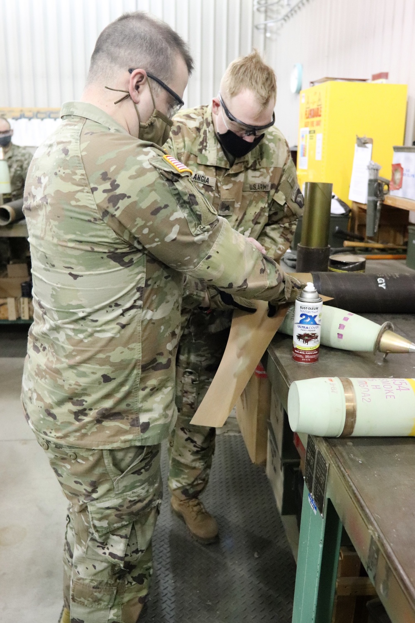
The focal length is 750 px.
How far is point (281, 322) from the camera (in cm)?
221.7
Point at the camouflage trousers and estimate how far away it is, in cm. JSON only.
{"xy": [189, 399], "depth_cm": 264.4}
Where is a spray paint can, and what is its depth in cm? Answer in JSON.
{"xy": [306, 326], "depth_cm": 203.2}
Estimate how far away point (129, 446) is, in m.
1.981
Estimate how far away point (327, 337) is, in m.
2.140
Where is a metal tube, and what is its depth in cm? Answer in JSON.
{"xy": [316, 214], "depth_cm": 270.9}
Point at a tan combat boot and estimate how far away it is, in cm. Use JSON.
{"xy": [196, 518], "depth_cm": 269.0}
